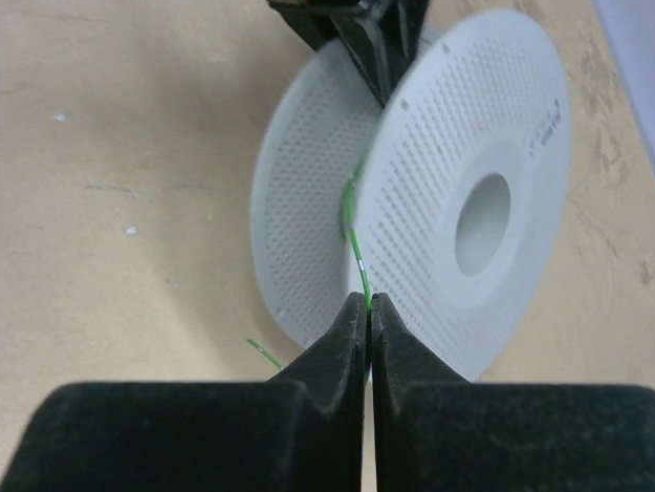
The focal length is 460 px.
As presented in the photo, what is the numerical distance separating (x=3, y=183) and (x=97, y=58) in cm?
8.6

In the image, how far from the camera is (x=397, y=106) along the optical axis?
6.29 inches

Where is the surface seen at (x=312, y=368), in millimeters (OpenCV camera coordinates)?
(-3, 23, 84)

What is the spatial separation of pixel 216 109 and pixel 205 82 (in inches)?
0.71

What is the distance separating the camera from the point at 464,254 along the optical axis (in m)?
0.23

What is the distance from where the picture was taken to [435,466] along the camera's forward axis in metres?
0.03

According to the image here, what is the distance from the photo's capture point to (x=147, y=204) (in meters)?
0.28

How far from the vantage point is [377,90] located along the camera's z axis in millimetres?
224

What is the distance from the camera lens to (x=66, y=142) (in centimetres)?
26.6

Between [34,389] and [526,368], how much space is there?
336mm

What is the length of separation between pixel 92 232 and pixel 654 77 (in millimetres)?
528

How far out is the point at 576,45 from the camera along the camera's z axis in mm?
418

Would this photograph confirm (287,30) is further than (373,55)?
Yes

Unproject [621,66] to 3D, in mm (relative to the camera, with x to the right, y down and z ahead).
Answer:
(307, -187, 446)

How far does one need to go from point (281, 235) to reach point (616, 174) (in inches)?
14.61

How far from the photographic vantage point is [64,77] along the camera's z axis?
269mm

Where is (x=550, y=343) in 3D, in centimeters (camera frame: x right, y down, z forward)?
(19.2, 8.4, 37.1)

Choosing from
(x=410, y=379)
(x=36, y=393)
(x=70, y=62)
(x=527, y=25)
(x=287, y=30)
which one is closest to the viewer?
(x=410, y=379)

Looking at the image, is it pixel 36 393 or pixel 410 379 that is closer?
pixel 410 379

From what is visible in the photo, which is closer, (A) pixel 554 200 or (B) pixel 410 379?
(B) pixel 410 379

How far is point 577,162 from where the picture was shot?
1.322 feet

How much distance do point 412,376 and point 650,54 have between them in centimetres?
52.7

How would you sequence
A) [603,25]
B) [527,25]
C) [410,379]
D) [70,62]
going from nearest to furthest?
[410,379]
[527,25]
[70,62]
[603,25]
